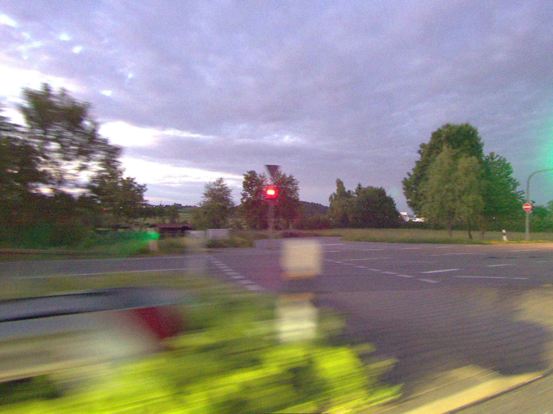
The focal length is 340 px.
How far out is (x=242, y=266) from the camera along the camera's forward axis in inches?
413

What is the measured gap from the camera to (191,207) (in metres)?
73.5

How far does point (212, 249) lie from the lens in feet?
50.8

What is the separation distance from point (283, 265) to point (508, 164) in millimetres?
33181

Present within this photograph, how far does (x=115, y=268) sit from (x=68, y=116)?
8.46 m

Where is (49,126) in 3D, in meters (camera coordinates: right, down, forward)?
(-8.96, -3.08, 14.09)

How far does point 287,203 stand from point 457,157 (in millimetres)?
48262

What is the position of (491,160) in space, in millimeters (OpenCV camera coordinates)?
(22335, -4645, 34137)

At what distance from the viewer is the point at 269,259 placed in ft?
40.4

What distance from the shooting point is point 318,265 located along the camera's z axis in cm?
1073

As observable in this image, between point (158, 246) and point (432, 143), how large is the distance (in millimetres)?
31466

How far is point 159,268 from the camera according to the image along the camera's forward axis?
979 centimetres

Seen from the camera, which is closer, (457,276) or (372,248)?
(457,276)

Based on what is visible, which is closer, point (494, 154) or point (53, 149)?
point (53, 149)

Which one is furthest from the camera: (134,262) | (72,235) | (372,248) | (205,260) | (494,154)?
(494,154)

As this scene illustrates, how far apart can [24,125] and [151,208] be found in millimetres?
50788

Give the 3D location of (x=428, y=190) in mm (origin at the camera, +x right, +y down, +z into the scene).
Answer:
(14366, -1494, 31281)

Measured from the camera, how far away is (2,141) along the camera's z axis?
10145 mm

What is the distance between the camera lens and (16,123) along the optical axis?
568 inches

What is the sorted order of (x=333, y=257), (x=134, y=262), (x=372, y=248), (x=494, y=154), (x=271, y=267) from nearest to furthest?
1. (x=271, y=267)
2. (x=134, y=262)
3. (x=333, y=257)
4. (x=372, y=248)
5. (x=494, y=154)

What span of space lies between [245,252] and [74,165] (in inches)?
358

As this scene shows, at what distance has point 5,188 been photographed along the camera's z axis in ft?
34.3
